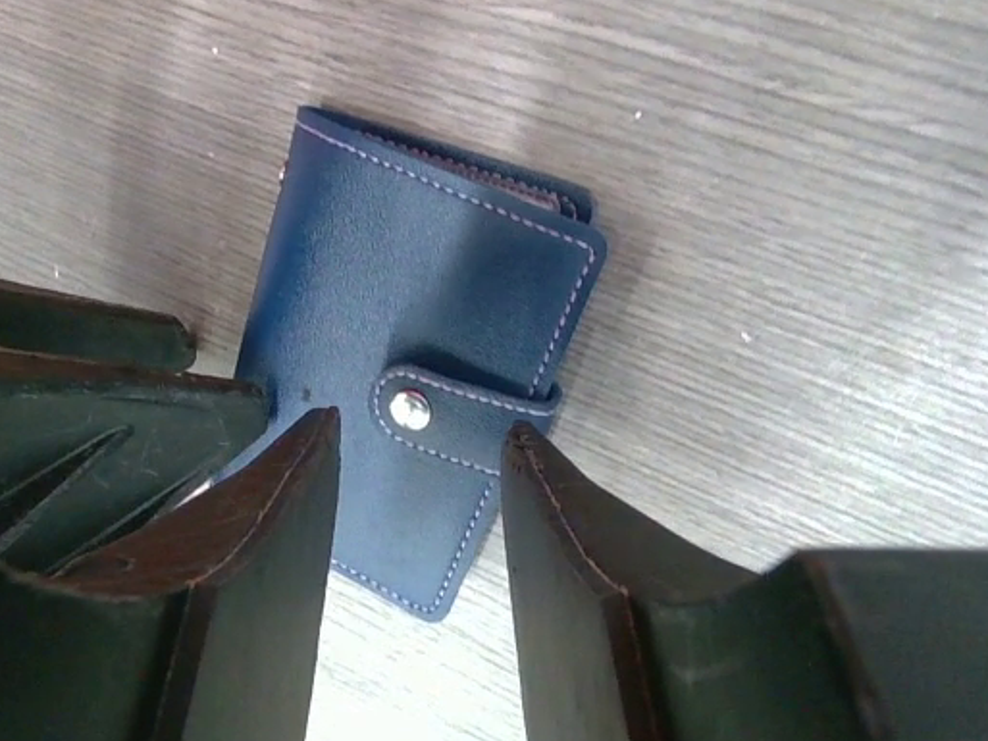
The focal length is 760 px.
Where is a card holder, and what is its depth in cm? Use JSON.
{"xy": [430, 270], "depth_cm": 16.7}
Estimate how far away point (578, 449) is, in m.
0.18
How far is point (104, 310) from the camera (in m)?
0.19
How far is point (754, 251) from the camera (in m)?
0.16
